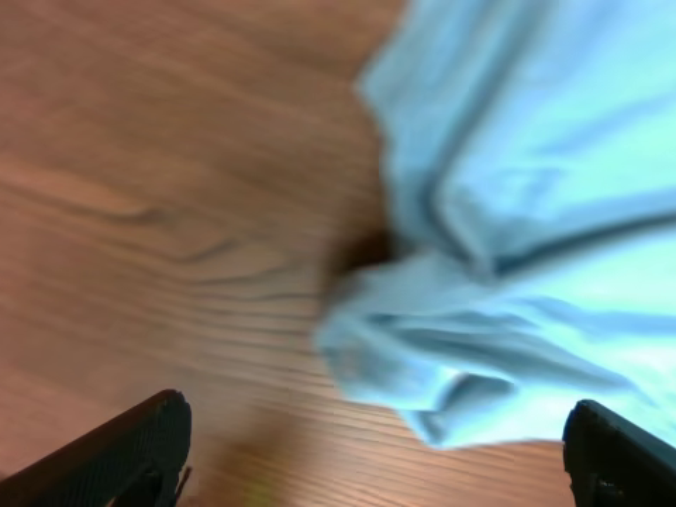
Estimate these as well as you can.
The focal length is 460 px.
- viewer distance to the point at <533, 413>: 23 cm
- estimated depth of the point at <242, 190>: 21 cm
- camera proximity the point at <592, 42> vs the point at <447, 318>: the point at <592, 42>
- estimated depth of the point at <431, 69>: 18 cm
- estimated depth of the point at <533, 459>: 24 cm
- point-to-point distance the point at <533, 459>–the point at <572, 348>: 7 cm
